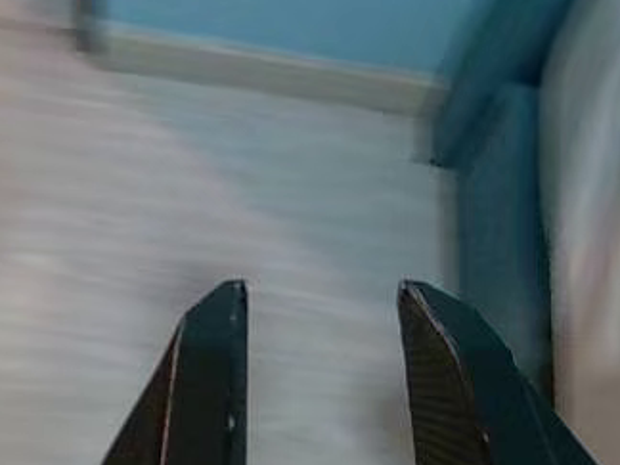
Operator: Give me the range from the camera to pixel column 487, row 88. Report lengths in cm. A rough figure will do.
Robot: Around 83 cm
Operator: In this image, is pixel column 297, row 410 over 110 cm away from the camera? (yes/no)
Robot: No
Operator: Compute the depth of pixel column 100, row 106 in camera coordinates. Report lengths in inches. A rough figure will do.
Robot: Around 37 in
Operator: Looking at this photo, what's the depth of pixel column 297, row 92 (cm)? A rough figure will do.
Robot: Around 99 cm
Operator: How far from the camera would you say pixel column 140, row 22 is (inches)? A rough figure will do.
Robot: Around 35 in
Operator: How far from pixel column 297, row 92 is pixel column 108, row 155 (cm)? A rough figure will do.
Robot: Around 25 cm
